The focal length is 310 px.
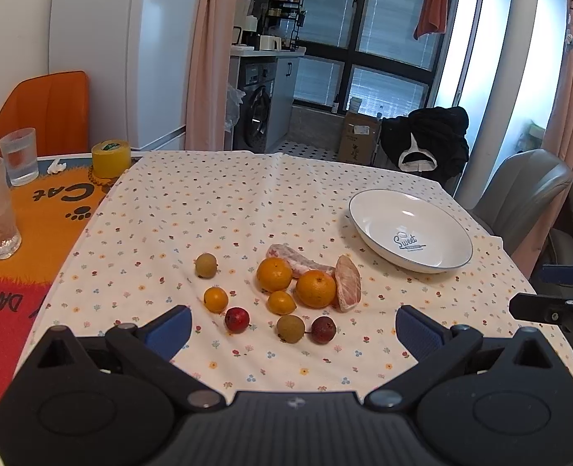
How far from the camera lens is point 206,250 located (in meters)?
0.39

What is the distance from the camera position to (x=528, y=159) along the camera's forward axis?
3.363 ft

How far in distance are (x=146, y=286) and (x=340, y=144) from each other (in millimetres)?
2529

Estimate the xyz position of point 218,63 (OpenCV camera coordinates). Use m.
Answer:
(-0.303, -0.748, 1.200)

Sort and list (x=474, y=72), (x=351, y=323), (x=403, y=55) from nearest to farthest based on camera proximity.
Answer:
(x=351, y=323), (x=474, y=72), (x=403, y=55)

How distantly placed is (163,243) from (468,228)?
542 mm

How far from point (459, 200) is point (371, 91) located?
172.3 centimetres

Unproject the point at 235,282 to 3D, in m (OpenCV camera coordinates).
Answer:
(-0.058, 0.056, 0.347)

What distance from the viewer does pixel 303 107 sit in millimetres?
2799

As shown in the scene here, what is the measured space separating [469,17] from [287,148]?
195.5cm

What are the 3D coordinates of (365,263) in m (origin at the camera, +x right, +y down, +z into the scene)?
(0.106, 0.041, 0.410)

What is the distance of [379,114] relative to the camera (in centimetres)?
272.9

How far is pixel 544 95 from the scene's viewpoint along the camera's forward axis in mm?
969

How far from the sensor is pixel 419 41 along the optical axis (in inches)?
87.92

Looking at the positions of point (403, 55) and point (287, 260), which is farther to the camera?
point (403, 55)

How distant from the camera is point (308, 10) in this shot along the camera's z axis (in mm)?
2391

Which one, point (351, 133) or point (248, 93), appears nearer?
point (248, 93)

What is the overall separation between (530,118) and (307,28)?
2.22 metres

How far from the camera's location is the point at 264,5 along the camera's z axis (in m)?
2.31

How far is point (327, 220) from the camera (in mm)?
484

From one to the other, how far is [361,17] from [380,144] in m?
1.84

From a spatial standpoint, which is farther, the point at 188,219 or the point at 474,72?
the point at 474,72

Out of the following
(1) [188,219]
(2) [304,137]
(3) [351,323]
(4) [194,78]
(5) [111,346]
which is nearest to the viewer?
(5) [111,346]
